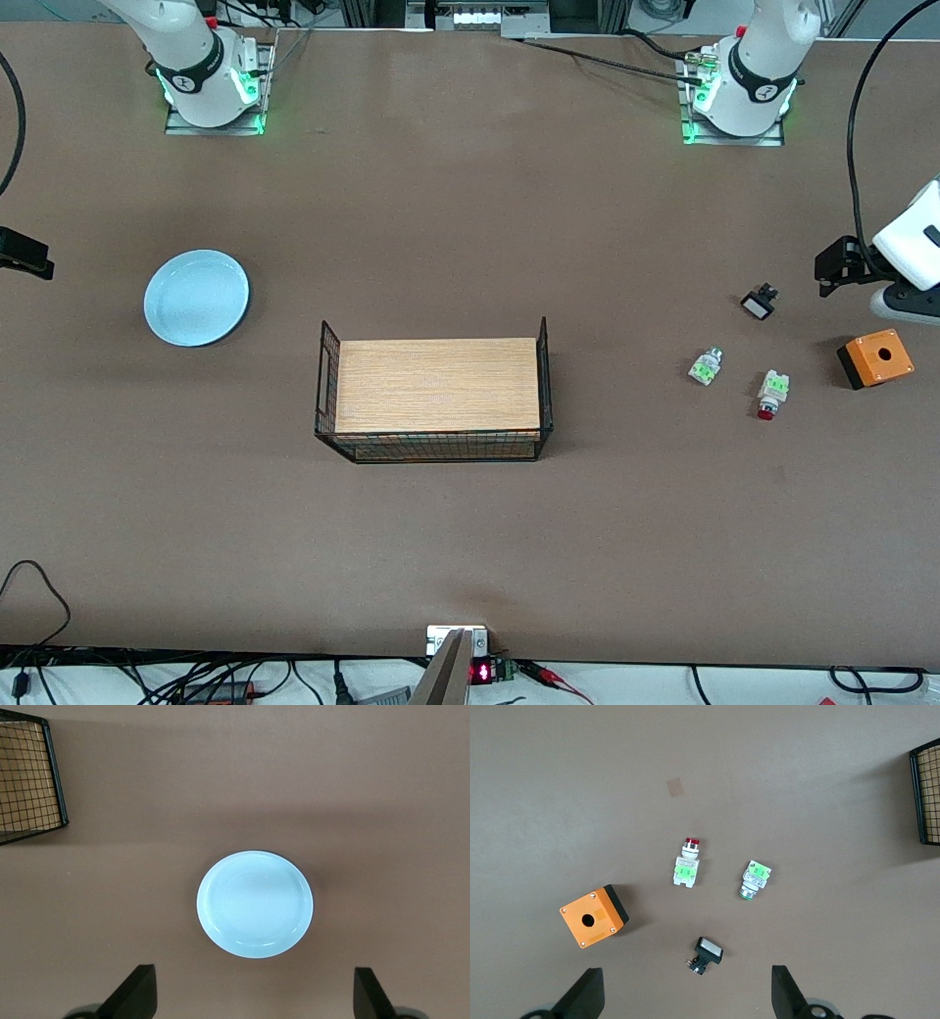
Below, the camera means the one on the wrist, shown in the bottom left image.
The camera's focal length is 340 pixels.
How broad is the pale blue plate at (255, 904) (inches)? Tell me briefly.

About 7.4 inches, judging by the image.

